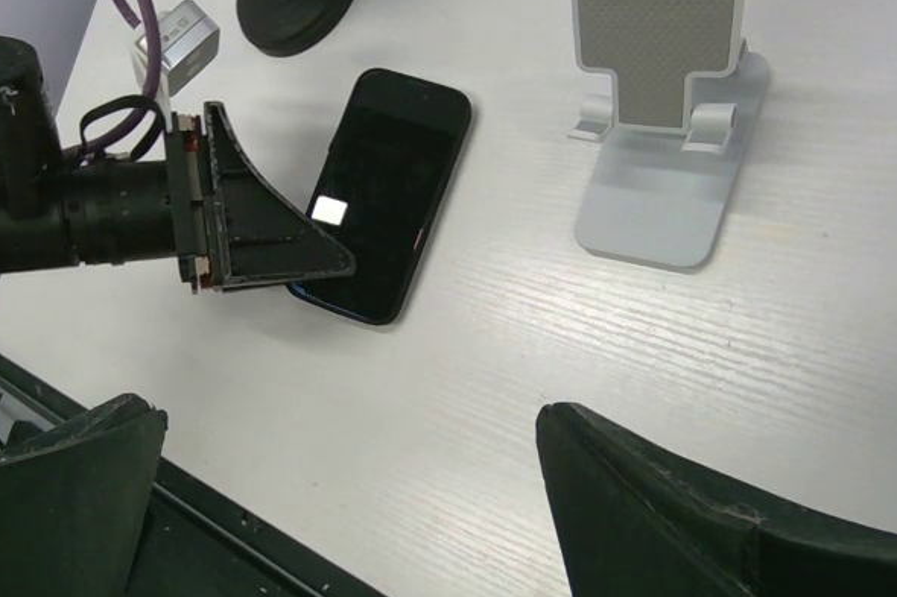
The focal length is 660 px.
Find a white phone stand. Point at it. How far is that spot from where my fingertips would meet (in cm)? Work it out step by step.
Where the fingertips would meet: pixel (347, 411), depth ≈ 14.9 cm
White phone stand: pixel (656, 15), depth ≈ 25.7 cm
Forward = object depth - fingertip depth = 25.7 - 14.9 = 10.8 cm
Right of the fingertips ≈ 12.0 cm
Down from the fingertips ≈ -14.3 cm
Distance = sqrt(forward^2 + right^2 + down^2) = sqrt(10.8^2 + 12.0^2 + (-14.3)^2) = 21.6 cm
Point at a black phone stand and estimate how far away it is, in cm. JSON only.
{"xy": [294, 0], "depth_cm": 48.0}
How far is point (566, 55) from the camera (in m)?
0.372
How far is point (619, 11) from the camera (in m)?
0.263
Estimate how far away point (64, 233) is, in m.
0.318
